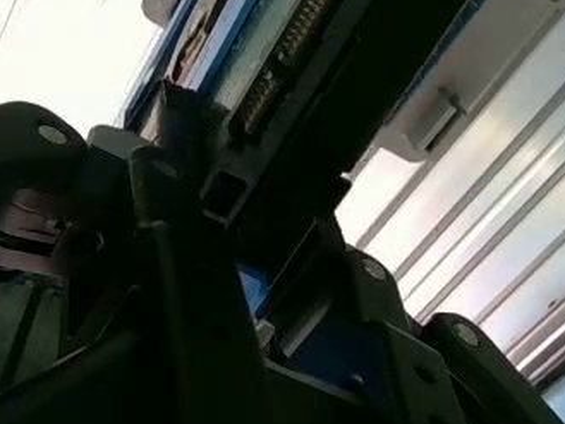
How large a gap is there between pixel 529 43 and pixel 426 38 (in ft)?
1.13

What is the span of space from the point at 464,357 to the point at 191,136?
0.220ft

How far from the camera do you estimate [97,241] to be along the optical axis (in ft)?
0.36

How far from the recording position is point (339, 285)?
0.12 m

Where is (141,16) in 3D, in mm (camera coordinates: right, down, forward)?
(-85, -118, 401)

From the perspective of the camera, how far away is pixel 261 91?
4.99 inches

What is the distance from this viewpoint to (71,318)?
0.10 m

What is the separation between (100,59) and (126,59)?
0.02 metres

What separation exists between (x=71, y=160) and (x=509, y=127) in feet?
1.32

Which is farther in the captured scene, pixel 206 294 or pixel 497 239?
pixel 497 239

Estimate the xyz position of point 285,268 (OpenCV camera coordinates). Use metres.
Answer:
(0.000, 0.011, 0.135)

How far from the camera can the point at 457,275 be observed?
0.53 m

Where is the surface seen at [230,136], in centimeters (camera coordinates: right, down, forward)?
(-1.0, -1.5, 13.1)

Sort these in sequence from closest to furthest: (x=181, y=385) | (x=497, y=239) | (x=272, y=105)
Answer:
(x=181, y=385), (x=272, y=105), (x=497, y=239)

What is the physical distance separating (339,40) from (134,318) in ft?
0.20

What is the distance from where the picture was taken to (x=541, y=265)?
52.6 centimetres

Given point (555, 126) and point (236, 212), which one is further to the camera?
point (555, 126)

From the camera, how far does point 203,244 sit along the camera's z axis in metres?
0.10

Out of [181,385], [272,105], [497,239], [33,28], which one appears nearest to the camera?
[181,385]

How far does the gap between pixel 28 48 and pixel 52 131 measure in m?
0.33

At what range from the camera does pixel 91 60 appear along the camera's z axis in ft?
1.35

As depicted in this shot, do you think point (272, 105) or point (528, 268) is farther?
point (528, 268)

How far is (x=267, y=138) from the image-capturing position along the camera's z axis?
12.7cm
